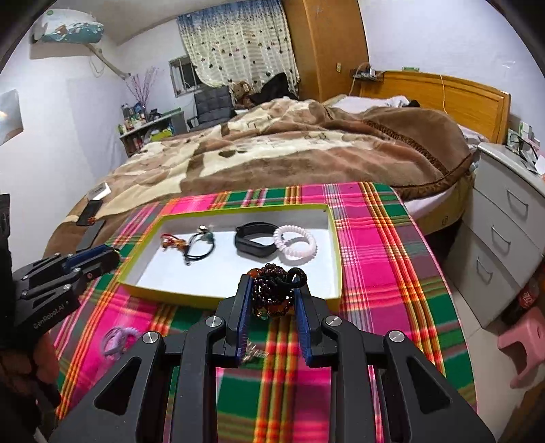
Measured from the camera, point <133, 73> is 1.697 m away.
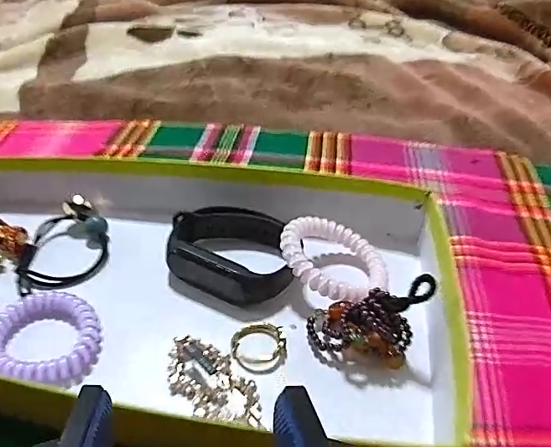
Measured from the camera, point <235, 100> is 0.583 m away.
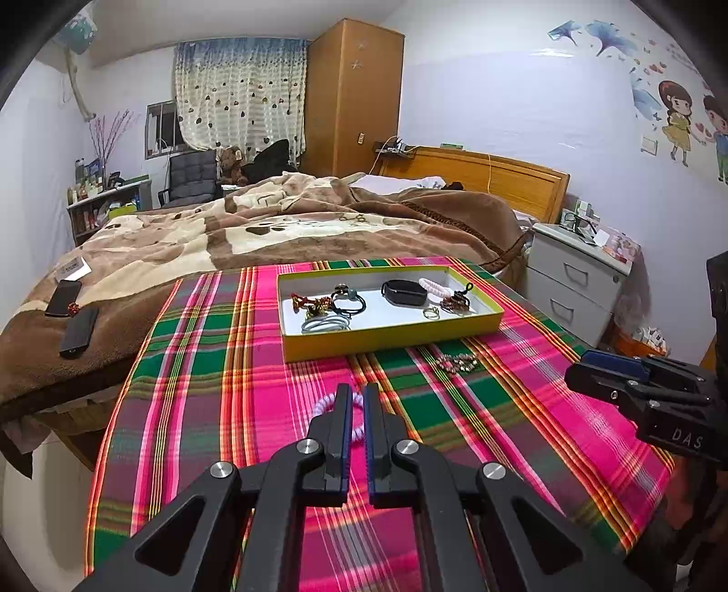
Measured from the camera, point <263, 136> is 2.127 m away.
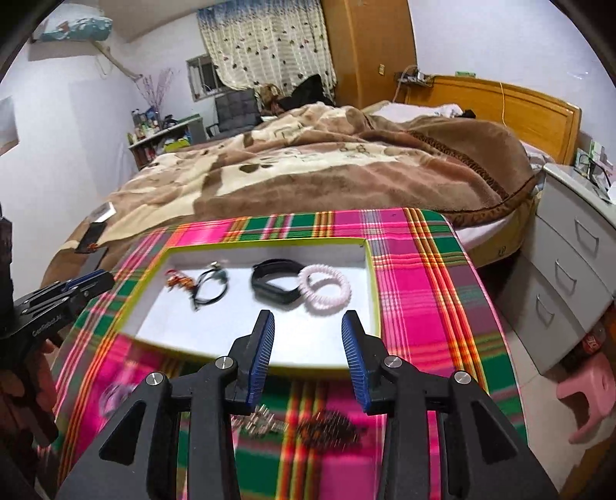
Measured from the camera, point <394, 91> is 1.468 m away.
